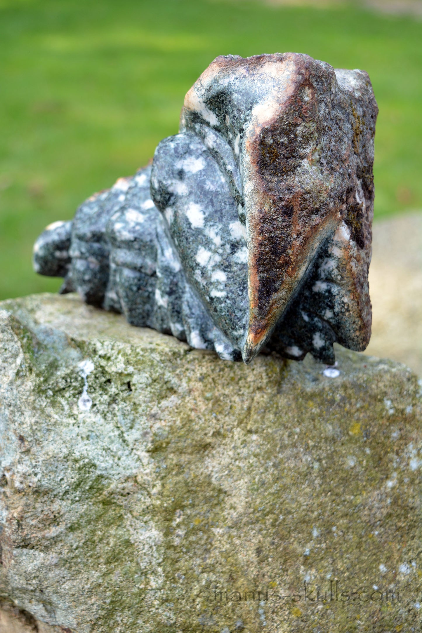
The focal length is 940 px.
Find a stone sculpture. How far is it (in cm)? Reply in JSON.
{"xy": [241, 217], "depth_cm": 39.8}
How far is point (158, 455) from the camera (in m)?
0.42
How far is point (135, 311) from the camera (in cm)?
46.4
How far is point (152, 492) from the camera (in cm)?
41.3
